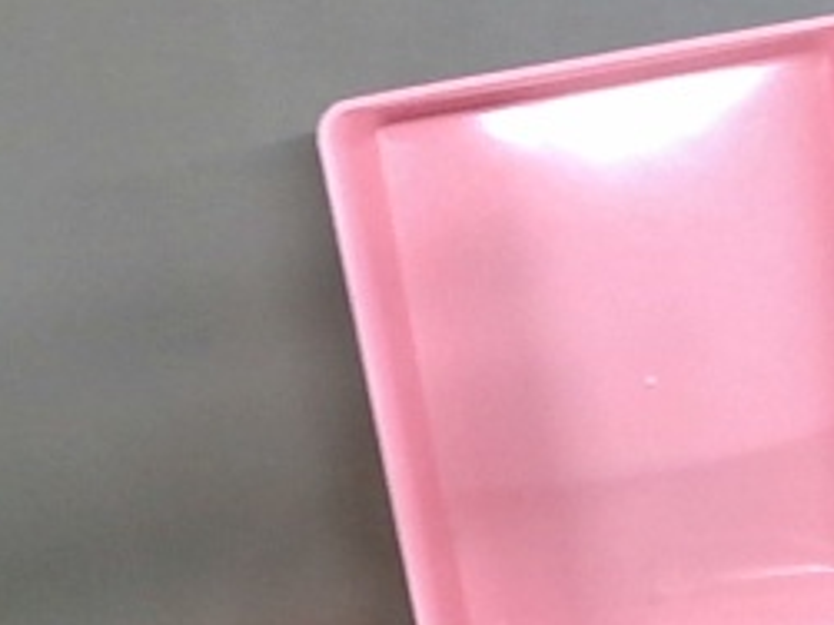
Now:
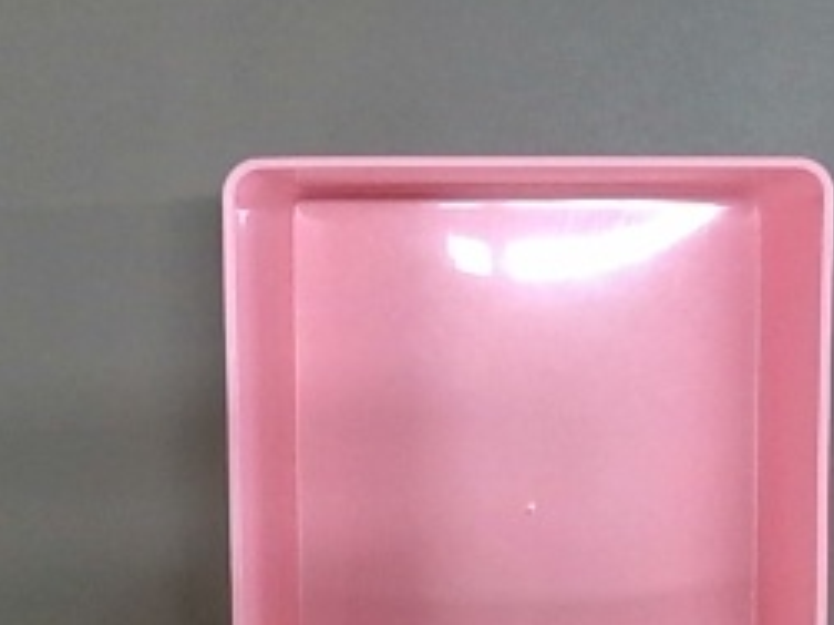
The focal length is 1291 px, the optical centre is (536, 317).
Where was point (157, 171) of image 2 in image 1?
[240, 121]
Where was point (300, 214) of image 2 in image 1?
[386, 139]
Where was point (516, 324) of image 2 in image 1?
[609, 210]
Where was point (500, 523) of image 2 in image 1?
[624, 401]
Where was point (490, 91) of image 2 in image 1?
out of view
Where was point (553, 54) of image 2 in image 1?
out of view
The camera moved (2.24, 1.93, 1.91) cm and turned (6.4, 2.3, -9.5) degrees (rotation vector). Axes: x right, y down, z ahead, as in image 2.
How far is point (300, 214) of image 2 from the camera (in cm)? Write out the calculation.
In image 1: (386, 139)
Lens distortion: small
Without the rotation = (386, 139) rotated by (-6.4, -2.3, 9.5) degrees = (355, 257)
Disparity in x = 355 − 300 = 55 px
Pixels from centre = 355 − 536 = -181 px
Depth = (focal length × move right − pixels from centre × move ahead) ÷ disparity = (1291 × 2.24 − (-181) × 1.91) ÷ 55 = (2891.84 − (-345.71)) ÷ 55 = 3237.55 ÷ 55 = 58.9 cm
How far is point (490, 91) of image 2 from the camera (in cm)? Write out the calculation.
In image 1: out of view, so can't triangulate
Depth ≈ 59.6 cm
